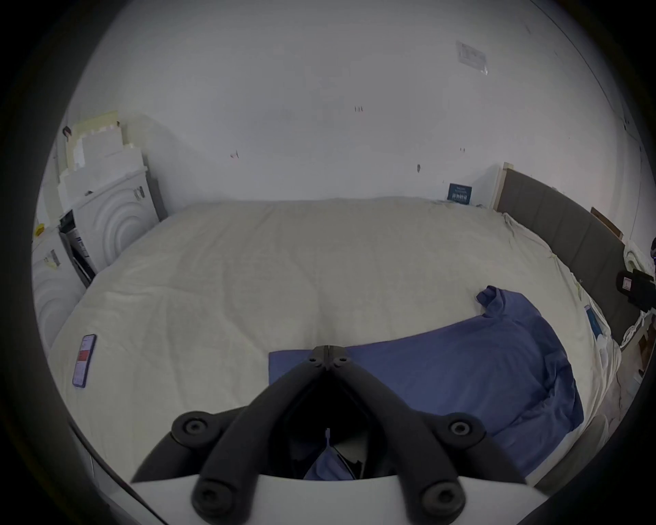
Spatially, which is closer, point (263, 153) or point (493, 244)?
point (493, 244)

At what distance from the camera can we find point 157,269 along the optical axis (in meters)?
0.453

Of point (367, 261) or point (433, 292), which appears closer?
point (433, 292)

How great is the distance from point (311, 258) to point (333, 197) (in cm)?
60.5

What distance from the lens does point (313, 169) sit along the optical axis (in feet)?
2.991

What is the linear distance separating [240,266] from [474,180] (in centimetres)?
130.0

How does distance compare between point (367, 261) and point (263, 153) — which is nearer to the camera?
point (367, 261)

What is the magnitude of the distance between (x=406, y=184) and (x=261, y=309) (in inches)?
37.65

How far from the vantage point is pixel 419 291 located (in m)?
0.399

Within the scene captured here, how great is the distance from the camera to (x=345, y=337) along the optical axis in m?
0.317

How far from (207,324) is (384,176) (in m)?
0.988

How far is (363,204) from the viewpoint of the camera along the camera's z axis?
0.839 metres

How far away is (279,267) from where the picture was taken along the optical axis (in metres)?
0.470

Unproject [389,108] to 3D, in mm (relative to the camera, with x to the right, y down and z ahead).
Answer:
(295, -754, 715)

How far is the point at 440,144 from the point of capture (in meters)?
0.801

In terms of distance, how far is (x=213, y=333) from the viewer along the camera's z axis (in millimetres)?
311

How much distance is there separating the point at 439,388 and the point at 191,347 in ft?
1.427

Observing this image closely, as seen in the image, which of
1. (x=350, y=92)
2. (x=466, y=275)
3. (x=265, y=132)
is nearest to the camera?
(x=466, y=275)

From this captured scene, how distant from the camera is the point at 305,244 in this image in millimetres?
562

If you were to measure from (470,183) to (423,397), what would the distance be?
120.9 centimetres

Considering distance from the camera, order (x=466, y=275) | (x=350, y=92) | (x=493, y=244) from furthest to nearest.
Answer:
(x=350, y=92) → (x=493, y=244) → (x=466, y=275)

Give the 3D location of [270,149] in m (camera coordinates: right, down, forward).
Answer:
(-0.296, -0.573, 0.845)

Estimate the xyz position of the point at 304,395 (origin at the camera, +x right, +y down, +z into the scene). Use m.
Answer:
(-0.010, 0.054, 0.067)
